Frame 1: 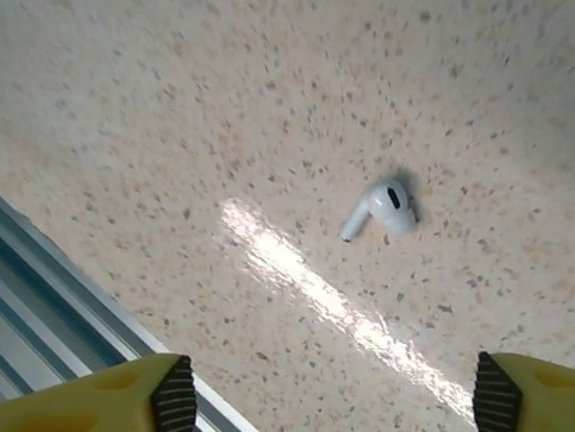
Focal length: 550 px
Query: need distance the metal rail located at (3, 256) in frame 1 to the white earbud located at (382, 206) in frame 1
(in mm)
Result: 241 mm
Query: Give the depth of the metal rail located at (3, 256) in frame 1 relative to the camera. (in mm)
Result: 332 mm
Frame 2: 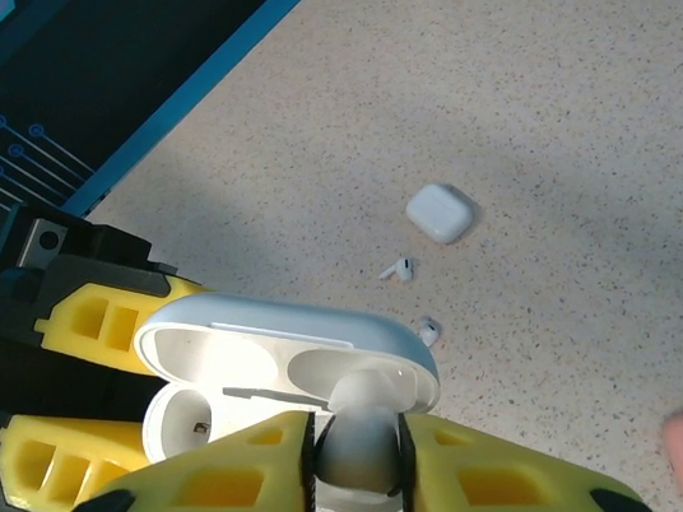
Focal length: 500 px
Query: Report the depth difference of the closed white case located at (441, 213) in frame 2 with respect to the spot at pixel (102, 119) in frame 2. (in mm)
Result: -258 mm
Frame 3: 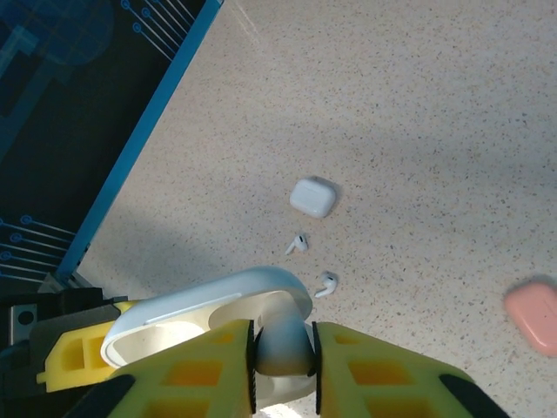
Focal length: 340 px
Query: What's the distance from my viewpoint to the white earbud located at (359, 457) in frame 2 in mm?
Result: 82 mm
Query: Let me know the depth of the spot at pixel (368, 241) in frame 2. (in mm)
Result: 488 mm
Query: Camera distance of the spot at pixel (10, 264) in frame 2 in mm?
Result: 154 mm
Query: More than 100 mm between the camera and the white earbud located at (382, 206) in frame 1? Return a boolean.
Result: True
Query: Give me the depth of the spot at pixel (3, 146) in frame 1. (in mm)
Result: 318 mm
